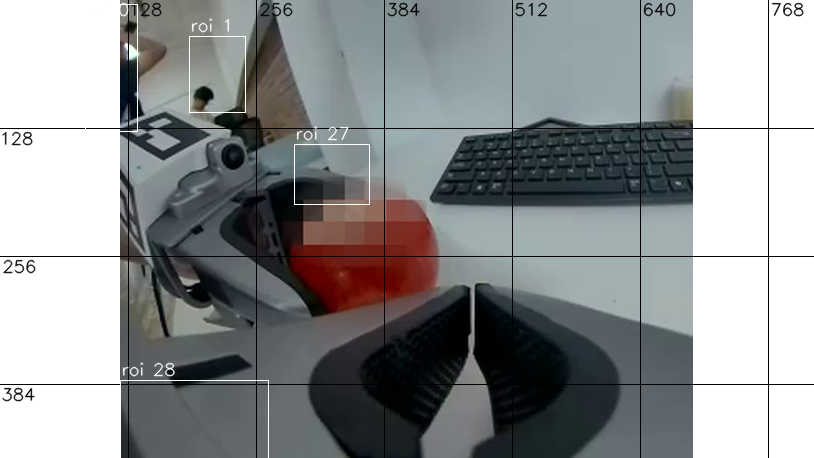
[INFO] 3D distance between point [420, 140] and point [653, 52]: 0.463 m
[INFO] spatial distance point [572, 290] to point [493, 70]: 0.427 m
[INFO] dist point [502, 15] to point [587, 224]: 0.388 m
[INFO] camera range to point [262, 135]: 2.347 m
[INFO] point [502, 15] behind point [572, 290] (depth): 0.154 m
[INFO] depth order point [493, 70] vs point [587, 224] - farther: point [493, 70]
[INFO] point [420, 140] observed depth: 0.526 m
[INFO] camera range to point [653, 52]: 0.178 m
